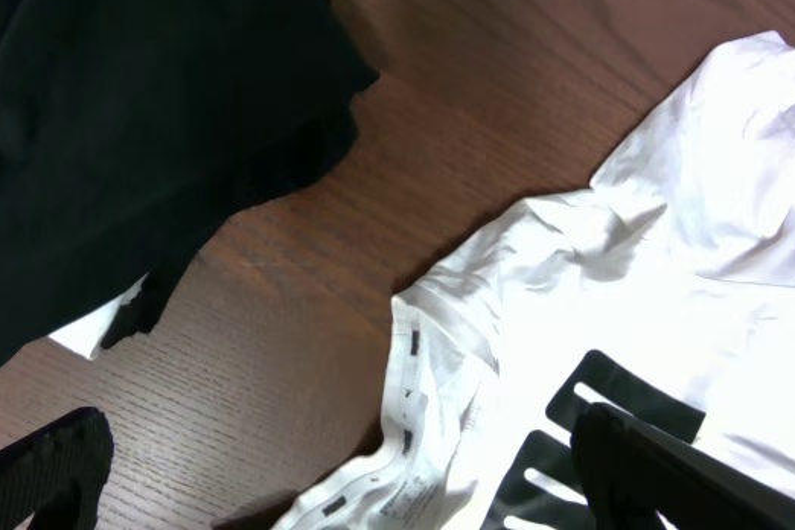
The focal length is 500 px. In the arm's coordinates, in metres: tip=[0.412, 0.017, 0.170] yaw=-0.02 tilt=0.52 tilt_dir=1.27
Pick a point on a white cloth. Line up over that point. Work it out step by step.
White cloth: at (655, 268)
Spot straight below the gripper: (290, 329)
Error right in the image ~ 0.216 m
Error up in the image ~ 0.036 m
Image right, in the arm's axes = (cos(yaw), sin(yaw)) = (cos(-0.02), sin(-0.02)) = (1.000, -0.020)
Image up, in the arm's axes = (-sin(yaw), cos(yaw)) = (0.020, 1.000)
Move = error right * image right + error up * image up = 0.216 * (1.000, -0.020) + 0.036 * (0.020, 1.000) = (0.217, 0.032) m
New position = tip + move = (0.412, 0.017) + (0.217, 0.032) = (0.629, 0.049) m
Distance to move = sqrt(0.217**2 + 0.032**2) = 0.219 m
Lined up before moving (within 0.02 m)? 0.219 >= 0.02, so no
